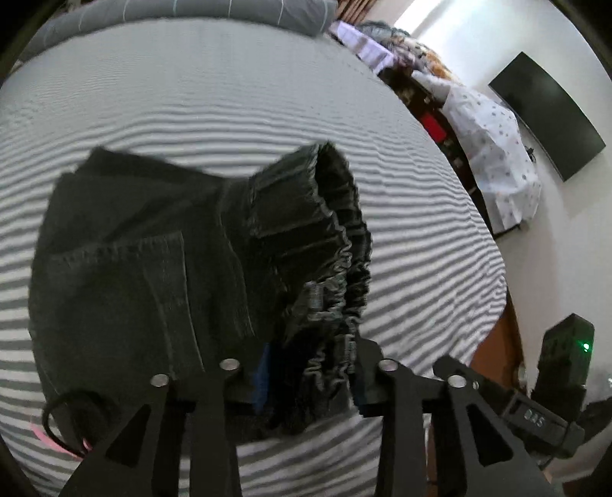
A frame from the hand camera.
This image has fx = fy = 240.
**How far apart, point to point, are point x=493, y=199 and point x=349, y=449? [millimetres] Tell me briefly.**
Roughly 1341 millimetres.

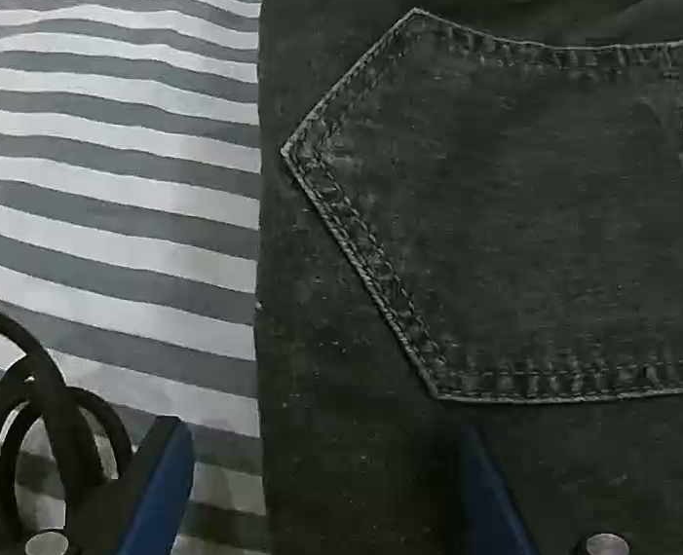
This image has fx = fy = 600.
**How far apart, point to point, are point x=591, y=142 and point x=421, y=205? [millimetres] Tell me briefly.**
Roughly 58 millimetres.

